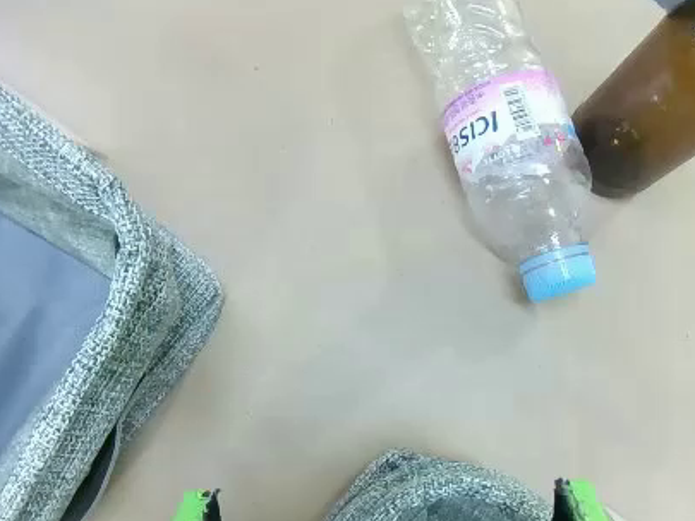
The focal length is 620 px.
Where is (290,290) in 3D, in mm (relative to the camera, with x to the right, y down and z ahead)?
(-25, 13, 273)

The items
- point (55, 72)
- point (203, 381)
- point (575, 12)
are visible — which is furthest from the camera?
point (575, 12)

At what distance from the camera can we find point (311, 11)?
1.020 ft

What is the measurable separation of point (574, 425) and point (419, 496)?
0.130m

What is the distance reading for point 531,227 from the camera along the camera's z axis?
25.7 centimetres

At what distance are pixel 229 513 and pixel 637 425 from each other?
19.9 centimetres

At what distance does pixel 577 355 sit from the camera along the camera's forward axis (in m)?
0.279

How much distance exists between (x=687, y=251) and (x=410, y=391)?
0.173 m

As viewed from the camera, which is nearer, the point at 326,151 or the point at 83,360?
the point at 83,360

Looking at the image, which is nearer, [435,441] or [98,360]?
[98,360]

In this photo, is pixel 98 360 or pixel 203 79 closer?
pixel 98 360

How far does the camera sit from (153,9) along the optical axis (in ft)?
0.993

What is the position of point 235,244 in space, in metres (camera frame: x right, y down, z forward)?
(-0.050, -0.008, 0.276)

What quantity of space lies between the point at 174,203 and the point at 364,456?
143 millimetres

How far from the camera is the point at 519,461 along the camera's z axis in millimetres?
264

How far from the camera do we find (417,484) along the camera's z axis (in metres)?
0.176

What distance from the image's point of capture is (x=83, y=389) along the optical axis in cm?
15.6

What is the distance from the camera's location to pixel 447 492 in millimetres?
175

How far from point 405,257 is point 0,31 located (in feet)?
0.839

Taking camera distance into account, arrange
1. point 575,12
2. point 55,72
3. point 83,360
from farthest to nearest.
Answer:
point 575,12 → point 55,72 → point 83,360

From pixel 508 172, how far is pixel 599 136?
2.13 inches

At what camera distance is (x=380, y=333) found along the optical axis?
272mm

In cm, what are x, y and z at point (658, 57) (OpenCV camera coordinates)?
(12.1, -8.3, 21.4)
